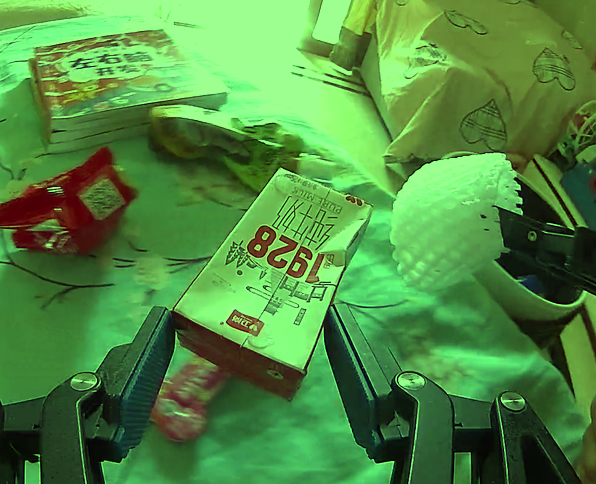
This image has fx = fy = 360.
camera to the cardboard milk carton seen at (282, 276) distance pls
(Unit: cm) approx. 12.7cm
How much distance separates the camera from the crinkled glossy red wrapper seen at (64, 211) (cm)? approx. 14.7cm
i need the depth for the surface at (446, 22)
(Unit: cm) approx. 115.7cm
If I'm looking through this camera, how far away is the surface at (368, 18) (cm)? approx. 165.7cm
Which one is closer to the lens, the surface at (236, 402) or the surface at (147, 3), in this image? the surface at (236, 402)
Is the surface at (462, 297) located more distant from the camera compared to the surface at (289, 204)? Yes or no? yes
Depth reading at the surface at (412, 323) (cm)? approx. 21.6cm
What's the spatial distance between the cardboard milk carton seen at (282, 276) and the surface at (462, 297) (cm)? approx. 16.6cm
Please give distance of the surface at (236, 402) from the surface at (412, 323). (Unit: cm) approx. 11.8cm
